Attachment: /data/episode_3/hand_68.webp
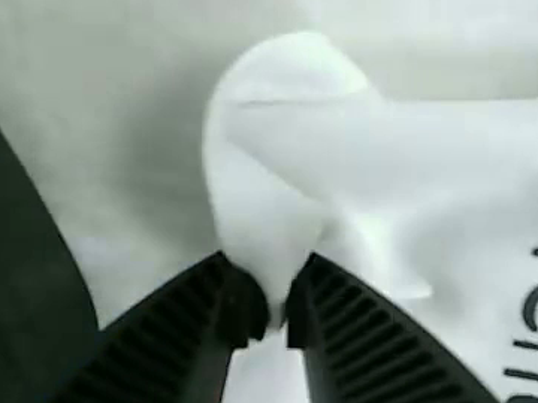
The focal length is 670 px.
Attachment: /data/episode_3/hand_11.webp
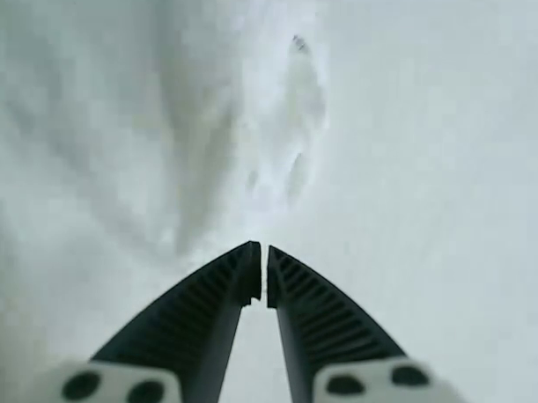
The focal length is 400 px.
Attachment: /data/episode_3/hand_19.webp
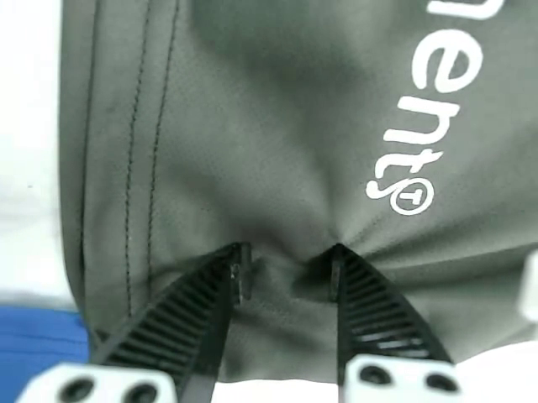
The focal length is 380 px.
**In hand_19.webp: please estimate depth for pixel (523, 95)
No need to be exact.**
approx. 4 inches

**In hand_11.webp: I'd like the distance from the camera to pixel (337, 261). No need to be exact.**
approx. 8 inches

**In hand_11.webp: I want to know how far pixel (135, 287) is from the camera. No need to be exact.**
approx. 8 inches

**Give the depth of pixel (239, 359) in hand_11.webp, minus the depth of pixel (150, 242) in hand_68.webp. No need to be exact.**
3 inches

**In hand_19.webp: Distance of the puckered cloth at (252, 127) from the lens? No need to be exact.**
approx. 4 inches

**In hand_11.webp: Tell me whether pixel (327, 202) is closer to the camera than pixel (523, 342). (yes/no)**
yes

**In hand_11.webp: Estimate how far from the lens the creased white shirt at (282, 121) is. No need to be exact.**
approx. 8 inches

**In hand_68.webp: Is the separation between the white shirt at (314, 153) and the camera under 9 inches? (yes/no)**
yes

